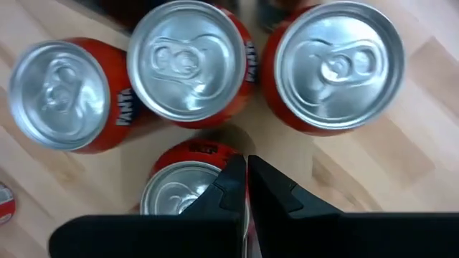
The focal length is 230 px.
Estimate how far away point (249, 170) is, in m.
0.091
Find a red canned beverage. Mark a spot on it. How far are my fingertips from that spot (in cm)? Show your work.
Where the fingertips would meet: pixel (250, 167), depth ≈ 10.9 cm
Red canned beverage: pixel (75, 104), depth ≈ 11.6 cm
Forward = object depth − fingertip depth = 11.6 − 10.9 = 0.7 cm
Right of the fingertips ≈ -8.7 cm
Down from the fingertips ≈ -3.1 cm
Distance = √(forward² + right² + down²) = √(0.7² + (-8.7)² + (-3.1)²) = 9.3 cm
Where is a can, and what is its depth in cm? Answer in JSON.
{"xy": [333, 61], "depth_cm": 10.1}
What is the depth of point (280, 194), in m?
0.067
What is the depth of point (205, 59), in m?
0.107
